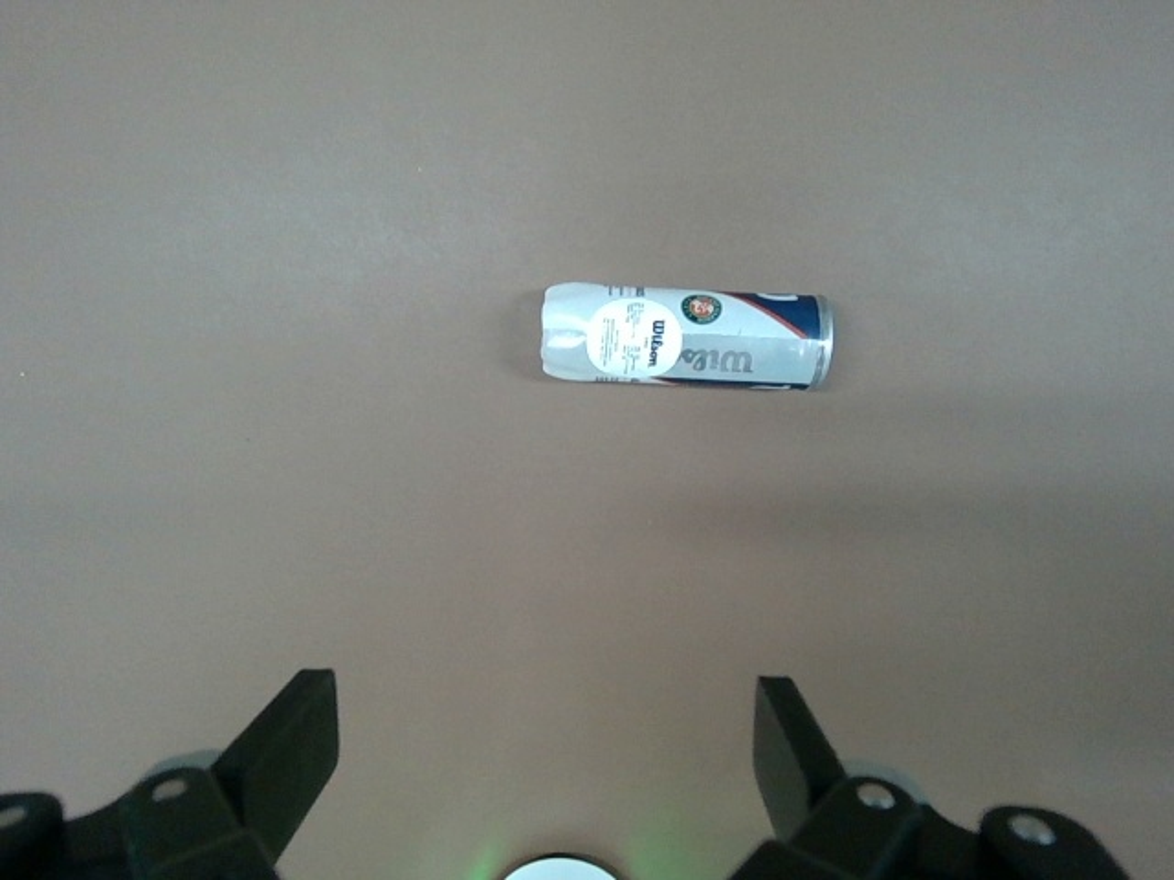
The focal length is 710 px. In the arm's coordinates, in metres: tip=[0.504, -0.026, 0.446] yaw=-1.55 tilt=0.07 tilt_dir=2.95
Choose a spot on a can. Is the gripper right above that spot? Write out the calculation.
Can: at (606, 330)
Where the gripper would land: (588, 437)
Error right in the image ≈ 0.017 m
Error up in the image ≈ 0.091 m
Image right, in the arm's axes = (cos(yaw), sin(yaw)) = (cos(-1.55), sin(-1.55)) = (0.021, -1.000)
Image up, in the arm's axes = (-sin(yaw), cos(yaw)) = (1.000, 0.021)
Move = error right · image right + error up · image up = 0.017 · (0.021, -1.000) + 0.091 · (1.000, 0.021) = (0.091, -0.015) m
Goal = tip + move = (0.504, -0.026) + (0.091, -0.015) = (0.595, -0.041) m
Length of the move = √(0.091² + (-0.015)²) = 0.092 m
Lined up (within 0.02 m)? 0.092 ≥ 0.02, so no
